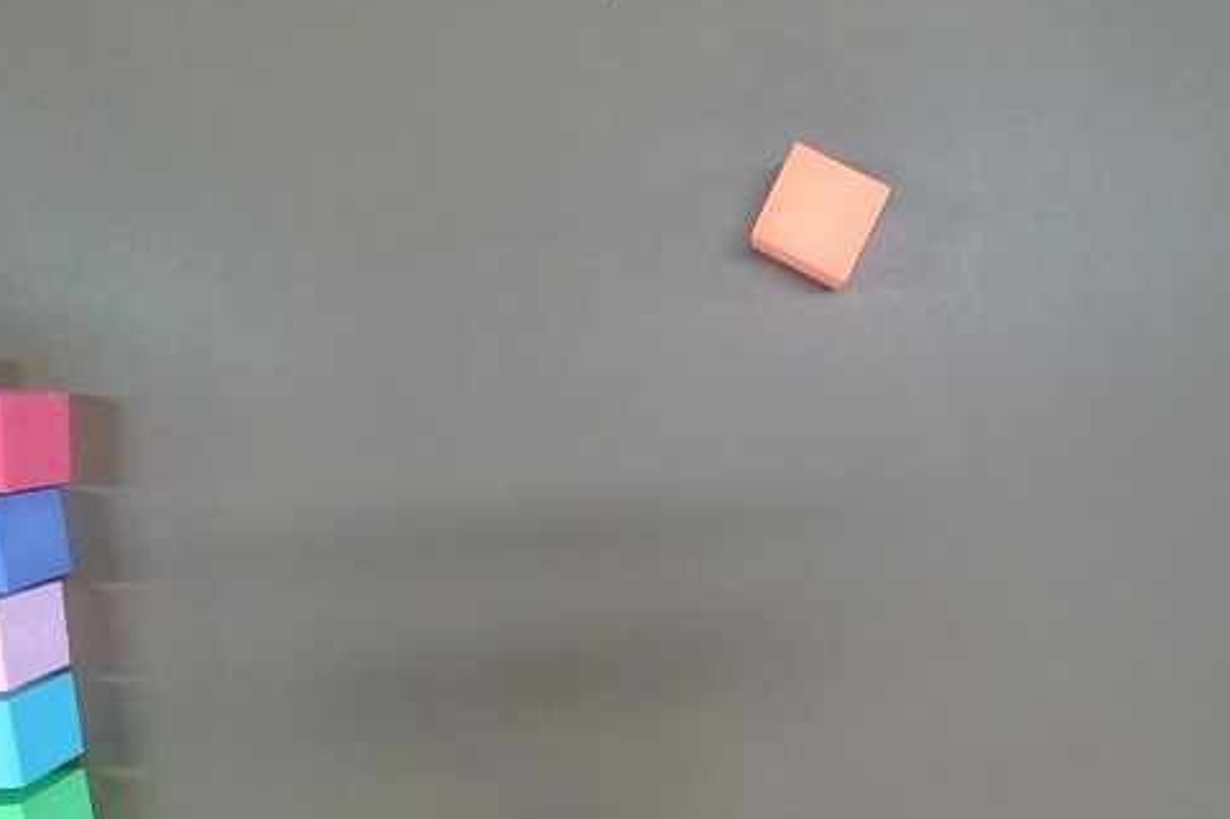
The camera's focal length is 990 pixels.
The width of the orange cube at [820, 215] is 6.5 centimeters.
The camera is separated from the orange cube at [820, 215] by 56.9 centimeters.
